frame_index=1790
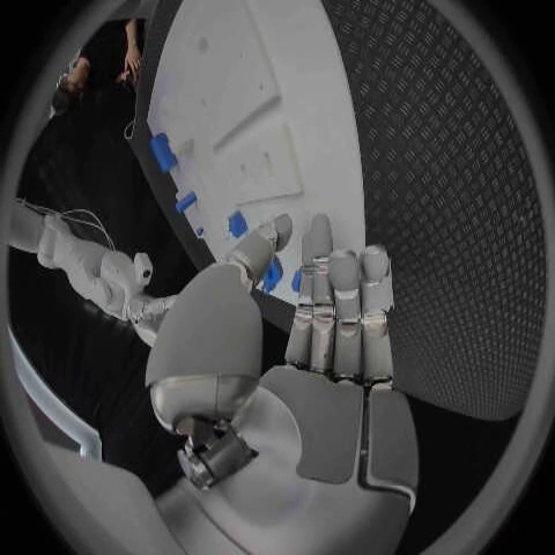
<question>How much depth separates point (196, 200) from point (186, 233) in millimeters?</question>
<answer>221 mm.</answer>
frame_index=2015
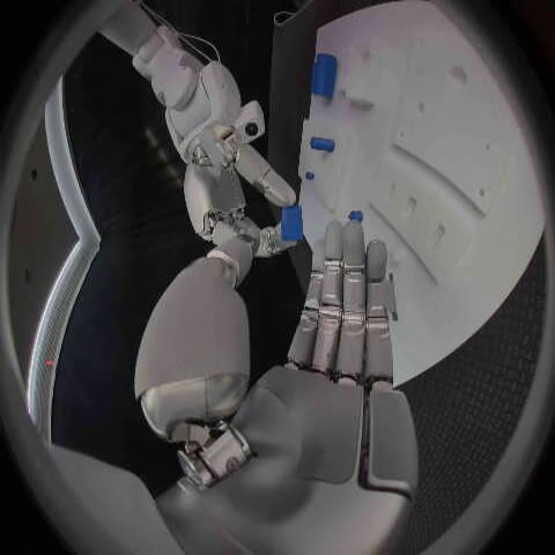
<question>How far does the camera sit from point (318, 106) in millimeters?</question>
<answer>215 mm.</answer>
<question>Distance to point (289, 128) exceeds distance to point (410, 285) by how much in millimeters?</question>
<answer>221 mm.</answer>
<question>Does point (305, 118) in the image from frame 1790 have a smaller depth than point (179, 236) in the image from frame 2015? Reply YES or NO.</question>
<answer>YES.</answer>
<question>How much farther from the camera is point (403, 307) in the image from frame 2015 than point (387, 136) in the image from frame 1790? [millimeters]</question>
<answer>75 mm.</answer>
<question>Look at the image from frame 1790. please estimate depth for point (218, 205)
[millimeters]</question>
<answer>218 mm.</answer>
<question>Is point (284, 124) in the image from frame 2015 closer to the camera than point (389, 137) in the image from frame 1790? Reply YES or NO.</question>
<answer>NO.</answer>
